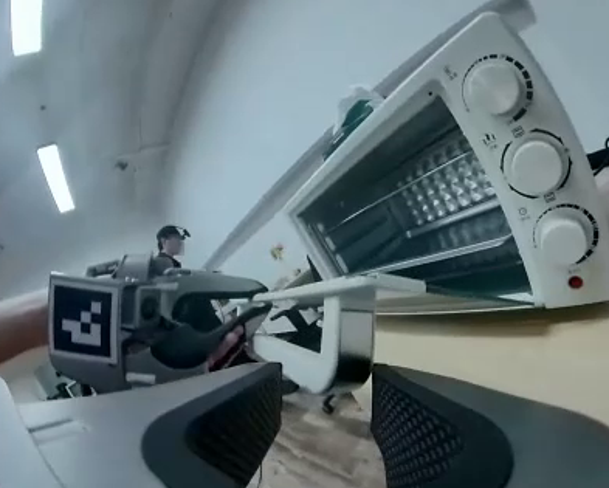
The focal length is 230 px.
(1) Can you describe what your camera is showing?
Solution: A white toaster oven with its door open sits on a light wooden surface, with your gripper jaws in front of the door handle, another gripper device with a black-and-white square marker to the left, and a person in a dark cap in the background.
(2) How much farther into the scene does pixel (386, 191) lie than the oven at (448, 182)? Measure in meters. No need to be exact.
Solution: Pixel (386, 191) is farther from the camera than the oven at (448, 182) by 0.11 m.
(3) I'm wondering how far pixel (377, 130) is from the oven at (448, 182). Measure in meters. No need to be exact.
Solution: The actual distance between the oven at (448, 182) and pixel (377, 130) is close to 0.28 m.
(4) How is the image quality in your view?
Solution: The picture is somewhat soft and has wide-angle distortion, but the main objects are easy to make out.
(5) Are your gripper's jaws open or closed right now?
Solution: Open, with a gap between them
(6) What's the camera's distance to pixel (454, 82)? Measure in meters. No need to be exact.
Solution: From the lens, pixel (454, 82) is about 0.14 m away.
